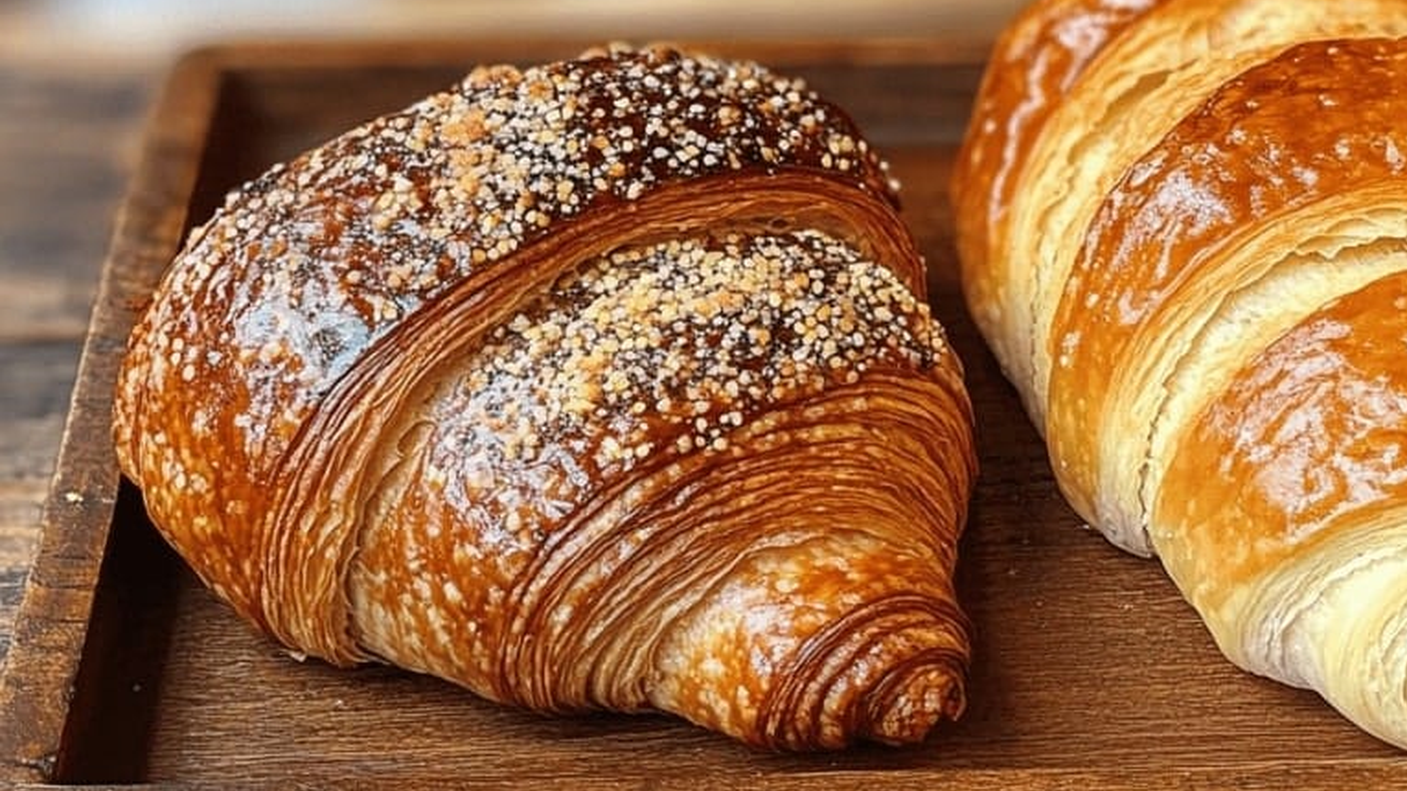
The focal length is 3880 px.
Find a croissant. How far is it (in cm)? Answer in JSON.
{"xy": [572, 409], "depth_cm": 52.6}
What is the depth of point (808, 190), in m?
0.565
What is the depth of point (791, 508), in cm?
52.9
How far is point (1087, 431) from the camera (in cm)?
56.0
